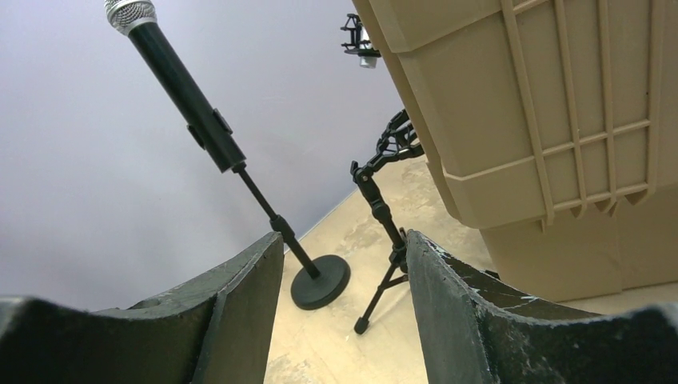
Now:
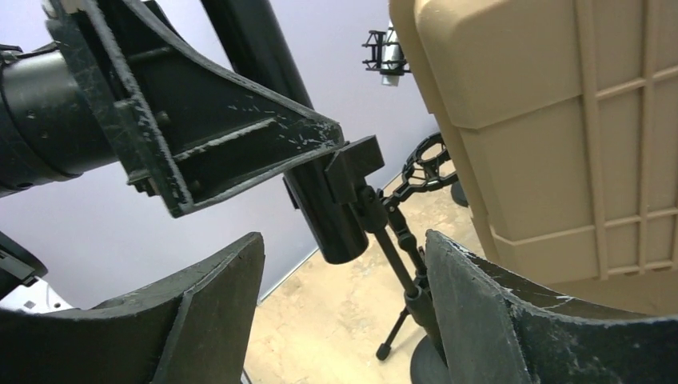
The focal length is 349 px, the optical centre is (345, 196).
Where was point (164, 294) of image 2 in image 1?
on the gripper
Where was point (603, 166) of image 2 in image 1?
[531, 88]
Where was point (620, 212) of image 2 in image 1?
[555, 139]
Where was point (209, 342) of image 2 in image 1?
on the gripper
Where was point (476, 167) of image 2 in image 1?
[418, 98]
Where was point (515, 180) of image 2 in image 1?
[453, 107]
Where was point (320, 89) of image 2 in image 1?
[305, 79]
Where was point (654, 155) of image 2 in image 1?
[576, 74]
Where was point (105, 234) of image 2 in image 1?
[90, 216]
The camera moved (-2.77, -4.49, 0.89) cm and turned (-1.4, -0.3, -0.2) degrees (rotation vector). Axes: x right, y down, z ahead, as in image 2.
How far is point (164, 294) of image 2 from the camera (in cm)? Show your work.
Same point in image 1: it moves with the camera, so can't triangulate
Depth ≈ 7.7 cm
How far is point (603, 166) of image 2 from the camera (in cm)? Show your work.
Same point in image 1: (531, 88)
Lens distortion: small
With the camera's turn undone = (531, 88) rotated by (1.4, 0.3, 0.2) degrees = (535, 79)
Disparity in y = 79 - 166 = -87 px
Pixels from centre = 79 - 196 = -117 px
Depth = (focal length · move down - pixels from centre · move ahead) / disparity = (349 · (-4.49) - (-117) · 0.89) / (-87) = (-1567.01 - (-104.13)) / (-87) = -1462.88 / (-87) = 16.8 cm
